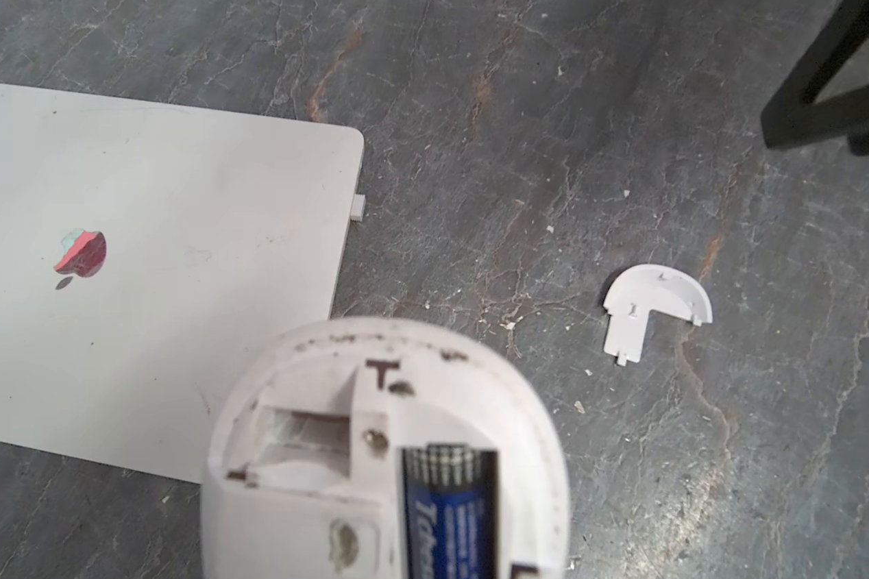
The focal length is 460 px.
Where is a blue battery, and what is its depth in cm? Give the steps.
Location: (451, 567)
Edge pixels: (407, 571), (496, 571)
Size in the image = 496 - 407 = 89 px
Physical size ≈ 1.3 cm
Depth = focal length · physical size / size in the image = 460 · 1.3 / 89 = 6.7 cm
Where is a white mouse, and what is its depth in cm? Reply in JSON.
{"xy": [317, 512], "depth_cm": 6.9}
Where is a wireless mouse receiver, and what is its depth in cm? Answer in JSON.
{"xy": [358, 207], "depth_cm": 27.9}
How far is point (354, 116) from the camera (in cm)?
30.9
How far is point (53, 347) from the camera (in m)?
0.261
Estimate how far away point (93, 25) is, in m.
0.347
